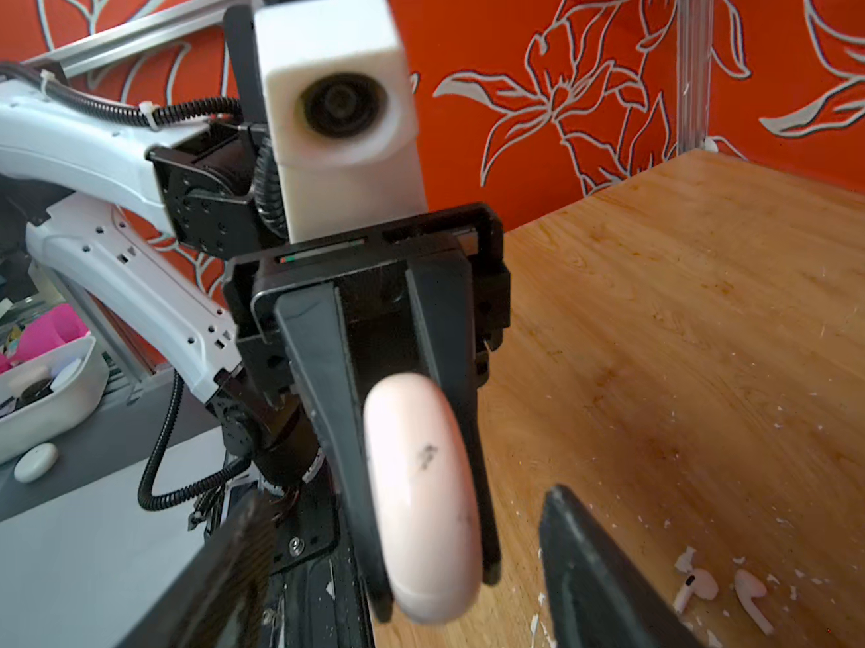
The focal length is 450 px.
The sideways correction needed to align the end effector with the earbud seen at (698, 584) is 19.5cm right.
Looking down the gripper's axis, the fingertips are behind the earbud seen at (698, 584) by 11.7cm.
